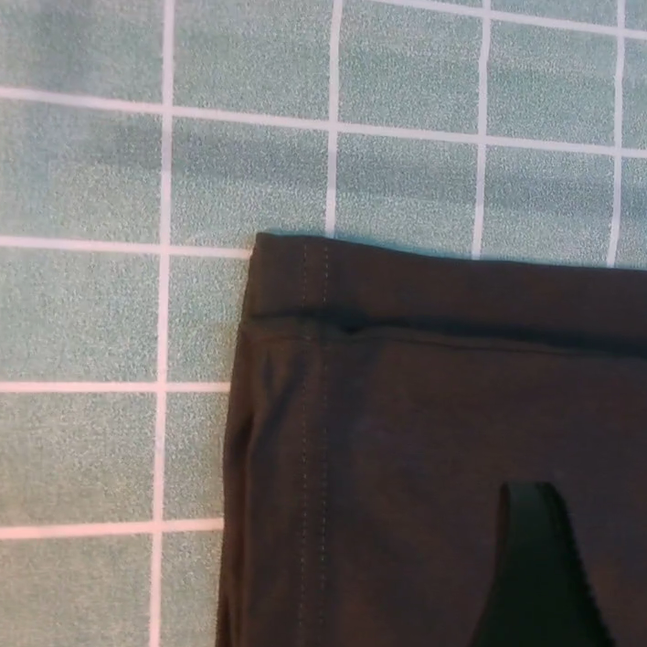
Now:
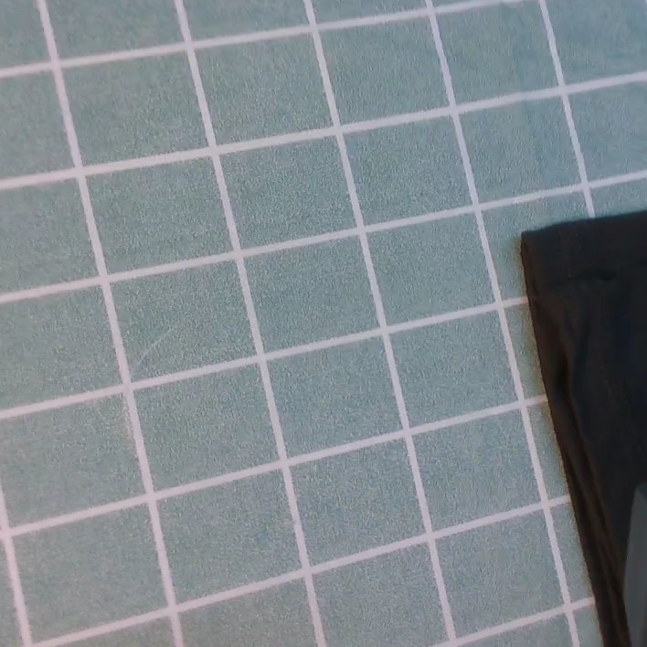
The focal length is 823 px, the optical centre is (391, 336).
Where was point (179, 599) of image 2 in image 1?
out of view
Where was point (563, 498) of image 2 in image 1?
out of view
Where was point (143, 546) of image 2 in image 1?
out of view
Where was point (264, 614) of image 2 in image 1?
out of view
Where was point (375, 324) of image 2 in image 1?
out of view
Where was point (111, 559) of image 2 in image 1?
out of view
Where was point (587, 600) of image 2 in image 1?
out of view
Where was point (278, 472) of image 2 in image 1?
out of view
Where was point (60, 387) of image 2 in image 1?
out of view
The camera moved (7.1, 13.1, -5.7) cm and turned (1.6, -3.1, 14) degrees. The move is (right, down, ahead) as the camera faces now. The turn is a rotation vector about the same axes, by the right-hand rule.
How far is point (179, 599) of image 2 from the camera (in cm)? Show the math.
Match in image 1: out of view, so can't triangulate
Depth by eye ~ 28.6 cm
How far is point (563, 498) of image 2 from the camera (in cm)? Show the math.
Match in image 1: out of view, so can't triangulate
Depth by eye ~ 31.8 cm
